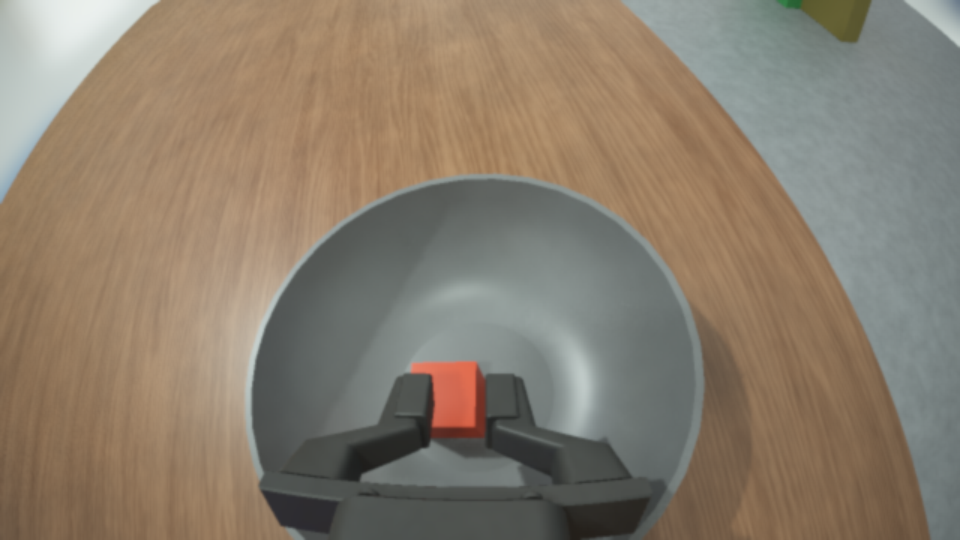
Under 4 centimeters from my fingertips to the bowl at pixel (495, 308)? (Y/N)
N
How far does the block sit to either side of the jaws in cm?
left by 0.2
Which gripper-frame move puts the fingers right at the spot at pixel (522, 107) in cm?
right by 3.5; up by 7.4; forward by 19.3
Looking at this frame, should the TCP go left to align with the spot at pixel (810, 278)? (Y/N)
N
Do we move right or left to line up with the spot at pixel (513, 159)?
right
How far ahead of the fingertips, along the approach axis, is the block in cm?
1.7
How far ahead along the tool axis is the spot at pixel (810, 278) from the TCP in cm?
5.9
